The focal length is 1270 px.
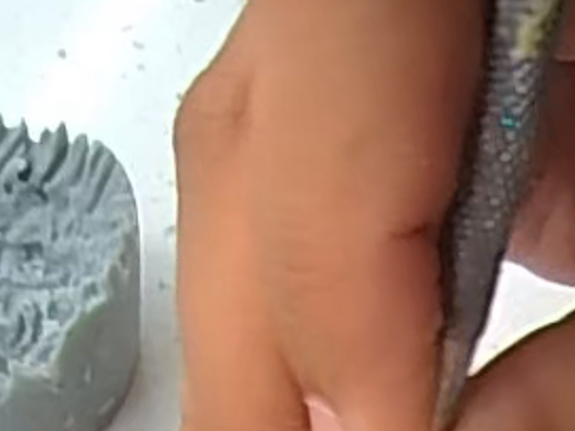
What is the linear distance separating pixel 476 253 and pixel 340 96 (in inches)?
0.67

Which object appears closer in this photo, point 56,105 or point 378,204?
point 378,204

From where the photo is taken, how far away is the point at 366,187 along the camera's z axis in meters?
0.089

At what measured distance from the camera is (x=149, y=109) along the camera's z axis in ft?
0.786

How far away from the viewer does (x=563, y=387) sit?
10.2 centimetres

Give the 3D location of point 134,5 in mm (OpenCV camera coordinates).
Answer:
(-31, -43, 261)

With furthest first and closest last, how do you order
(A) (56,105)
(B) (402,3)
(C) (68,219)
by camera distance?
1. (A) (56,105)
2. (C) (68,219)
3. (B) (402,3)

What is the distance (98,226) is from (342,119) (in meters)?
0.105

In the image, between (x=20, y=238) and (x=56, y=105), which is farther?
(x=56, y=105)

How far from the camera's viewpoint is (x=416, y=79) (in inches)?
3.48

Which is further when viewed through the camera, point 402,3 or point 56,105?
point 56,105

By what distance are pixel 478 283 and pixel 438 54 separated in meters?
0.018

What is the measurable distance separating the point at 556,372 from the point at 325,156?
2.8cm

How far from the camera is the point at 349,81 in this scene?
0.290 ft

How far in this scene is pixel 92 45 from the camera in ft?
0.828

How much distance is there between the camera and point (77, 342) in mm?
170

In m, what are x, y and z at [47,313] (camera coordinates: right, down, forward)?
(-0.036, 0.015, 0.191)

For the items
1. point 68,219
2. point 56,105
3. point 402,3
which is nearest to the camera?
point 402,3

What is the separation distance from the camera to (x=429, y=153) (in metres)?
0.090

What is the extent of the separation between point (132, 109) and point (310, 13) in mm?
154

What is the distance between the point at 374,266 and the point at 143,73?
16.4 centimetres

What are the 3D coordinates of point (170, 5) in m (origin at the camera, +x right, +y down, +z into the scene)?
(-0.024, -0.044, 0.263)

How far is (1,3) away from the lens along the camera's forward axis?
0.259 m
